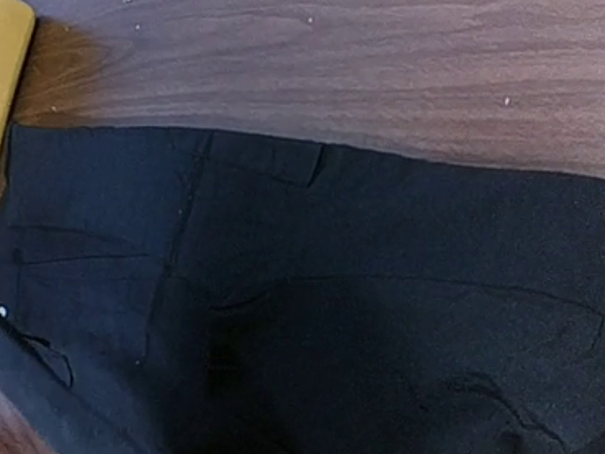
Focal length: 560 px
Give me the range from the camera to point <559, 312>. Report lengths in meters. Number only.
0.196

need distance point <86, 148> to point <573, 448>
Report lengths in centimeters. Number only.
40.4

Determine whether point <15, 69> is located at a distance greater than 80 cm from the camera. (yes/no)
No.

